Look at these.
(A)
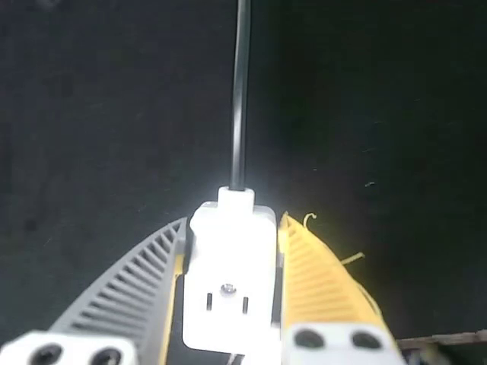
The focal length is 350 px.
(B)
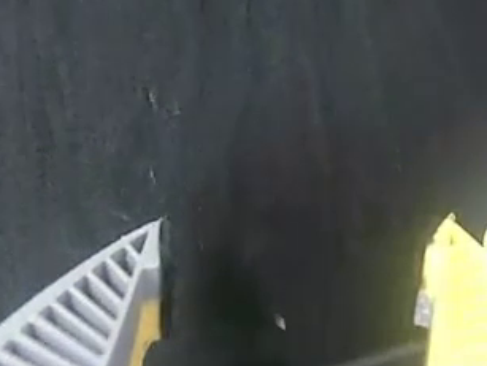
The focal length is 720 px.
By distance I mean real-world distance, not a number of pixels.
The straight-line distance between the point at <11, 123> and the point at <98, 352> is 6cm.
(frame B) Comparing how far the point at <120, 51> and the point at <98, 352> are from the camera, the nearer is the point at <98, 352>.
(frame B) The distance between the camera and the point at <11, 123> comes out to 14cm.
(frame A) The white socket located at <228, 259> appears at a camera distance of 12cm.
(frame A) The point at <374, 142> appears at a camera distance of 19cm.
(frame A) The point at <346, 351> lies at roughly 7cm from the camera.
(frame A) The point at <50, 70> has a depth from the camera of 17cm.
